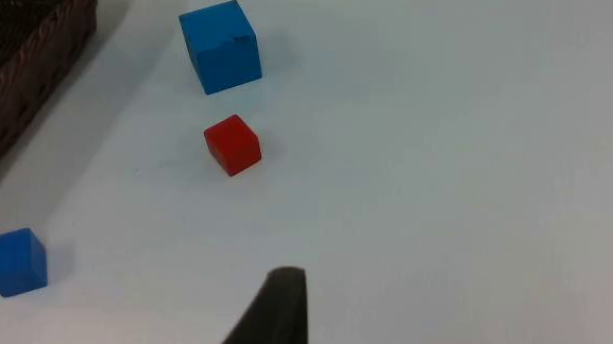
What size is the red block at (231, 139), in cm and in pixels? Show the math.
Actual span ≈ 3.9 cm
Edges: (221, 121), (247, 167)
Span in the image = sqrt((247 - 221)^2 + (167 - 121)^2) = 53 px
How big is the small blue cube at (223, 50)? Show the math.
Actual span ≈ 6.5 cm
Edges: (210, 7), (234, 85)
Span in the image = sqrt((234 - 210)^2 + (85 - 7)^2) = 82 px
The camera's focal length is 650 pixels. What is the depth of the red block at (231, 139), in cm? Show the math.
Depth = focal length * actual span / span in the image = 650 * 3.9 / 53 = 47.8 cm
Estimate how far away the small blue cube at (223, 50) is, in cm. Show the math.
Depth = focal length * actual span / span in the image = 650 * 6.5 / 82 = 51.5 cm
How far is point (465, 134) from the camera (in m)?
0.498
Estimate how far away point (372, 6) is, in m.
0.601
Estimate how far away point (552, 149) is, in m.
0.487
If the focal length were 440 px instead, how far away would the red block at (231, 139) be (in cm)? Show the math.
Depth = focal length * actual span / span in the image = 440 * 3.9 / 53 = 32.4 cm
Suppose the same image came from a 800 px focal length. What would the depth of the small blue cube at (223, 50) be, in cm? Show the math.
Depth = focal length * actual span / span in the image = 800 * 6.5 / 82 = 63.4 cm
